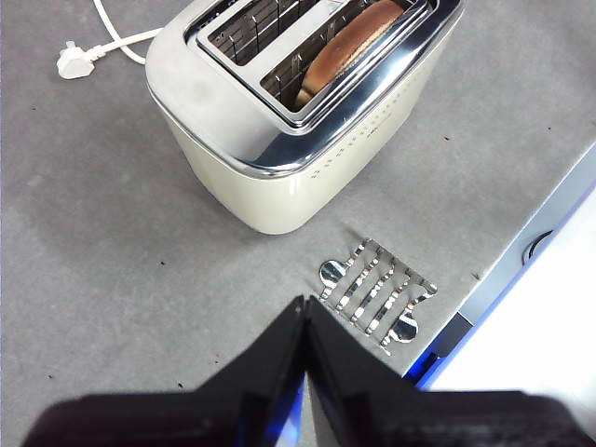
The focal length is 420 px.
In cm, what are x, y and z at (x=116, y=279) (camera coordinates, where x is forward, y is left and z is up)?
(43.5, 19.3, -5.7)

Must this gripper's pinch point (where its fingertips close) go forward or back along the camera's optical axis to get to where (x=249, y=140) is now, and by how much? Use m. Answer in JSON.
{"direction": "forward", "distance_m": 0.166}

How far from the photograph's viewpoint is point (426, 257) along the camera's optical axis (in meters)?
0.46

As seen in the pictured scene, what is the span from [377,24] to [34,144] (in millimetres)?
393

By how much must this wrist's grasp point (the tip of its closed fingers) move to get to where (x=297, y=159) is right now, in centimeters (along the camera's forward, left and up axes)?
(16.6, 0.6, 7.4)

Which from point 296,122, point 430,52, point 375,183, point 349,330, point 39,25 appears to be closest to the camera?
point 296,122

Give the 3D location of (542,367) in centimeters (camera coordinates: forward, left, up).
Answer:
(44.1, -24.6, -14.9)

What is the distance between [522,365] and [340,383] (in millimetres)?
437

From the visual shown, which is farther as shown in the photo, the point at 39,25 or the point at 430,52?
the point at 39,25

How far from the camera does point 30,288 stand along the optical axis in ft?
1.41

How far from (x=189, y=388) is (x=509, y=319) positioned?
33.7 cm

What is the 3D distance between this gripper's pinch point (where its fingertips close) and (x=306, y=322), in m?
0.01

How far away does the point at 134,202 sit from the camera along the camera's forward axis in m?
0.46

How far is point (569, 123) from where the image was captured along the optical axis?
0.51m

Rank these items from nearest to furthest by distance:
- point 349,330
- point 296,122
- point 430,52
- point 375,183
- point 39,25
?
point 296,122 → point 430,52 → point 349,330 → point 375,183 → point 39,25

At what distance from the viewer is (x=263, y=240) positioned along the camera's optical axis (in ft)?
1.49

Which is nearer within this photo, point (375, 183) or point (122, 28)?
point (375, 183)

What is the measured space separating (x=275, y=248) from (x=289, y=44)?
0.694 ft

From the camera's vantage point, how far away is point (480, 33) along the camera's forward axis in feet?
1.77

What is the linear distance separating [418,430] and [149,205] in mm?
448

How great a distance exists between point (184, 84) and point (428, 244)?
0.979 feet

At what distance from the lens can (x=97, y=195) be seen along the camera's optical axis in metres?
0.46

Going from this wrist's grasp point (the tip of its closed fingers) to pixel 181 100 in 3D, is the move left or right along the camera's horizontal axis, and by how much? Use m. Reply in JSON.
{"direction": "left", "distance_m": 0.087}

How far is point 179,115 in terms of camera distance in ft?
0.96

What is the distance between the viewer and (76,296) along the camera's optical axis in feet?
1.41

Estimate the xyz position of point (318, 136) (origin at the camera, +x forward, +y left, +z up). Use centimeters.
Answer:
(29.3, -1.0, 6.1)

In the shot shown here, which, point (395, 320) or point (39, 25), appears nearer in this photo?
point (395, 320)
